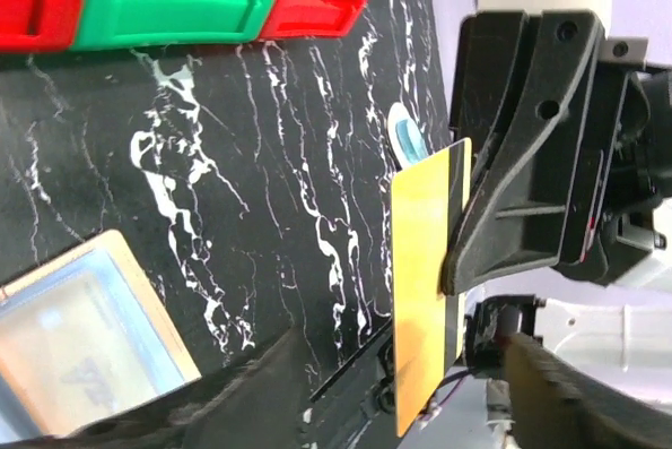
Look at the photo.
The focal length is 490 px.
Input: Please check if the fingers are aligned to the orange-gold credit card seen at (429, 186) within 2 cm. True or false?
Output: False
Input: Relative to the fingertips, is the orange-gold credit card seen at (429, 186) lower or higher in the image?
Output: Higher
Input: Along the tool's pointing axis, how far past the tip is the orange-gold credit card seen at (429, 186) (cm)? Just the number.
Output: 2.8
